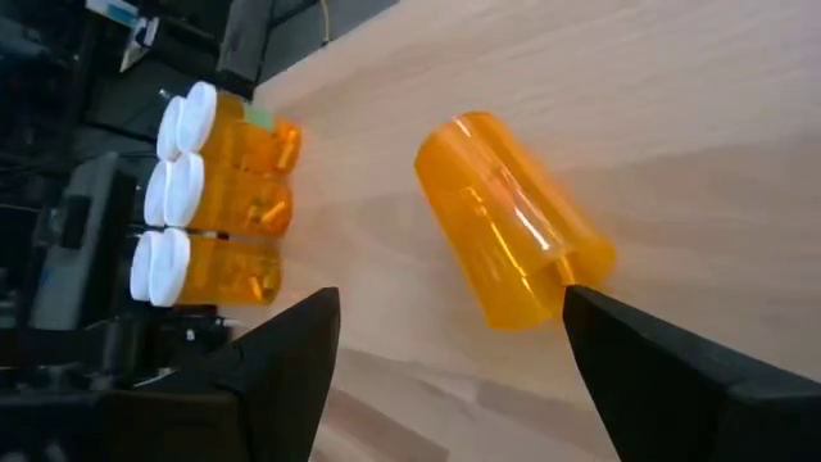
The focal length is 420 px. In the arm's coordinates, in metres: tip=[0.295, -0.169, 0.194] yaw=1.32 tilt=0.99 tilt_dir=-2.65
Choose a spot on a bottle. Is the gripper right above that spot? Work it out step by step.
Bottle: at (513, 256)
Where the gripper would land: (513, 310)
Gap right in the image: about 0.004 m
Gap up in the image: about 0.016 m
Image right, in the arm's axes = (cos(yaw), sin(yaw)) = (cos(1.32), sin(1.32)) = (0.248, 0.969)
Image up, in the arm's axes = (-sin(yaw), cos(yaw)) = (-0.969, 0.248)
Move = gap right * image right + gap up * image up = 0.004 * (0.248, 0.969) + 0.016 * (-0.969, 0.248) = (-0.015, 0.008) m
Goal = tip + move = (0.295, -0.169) + (-0.015, 0.008) = (0.280, -0.161) m
Distance to move = sqrt((-0.015)^2 + 0.008^2) = 0.017 m
Lined up (within 0.02 m)? 0.017 < 0.02, so yes
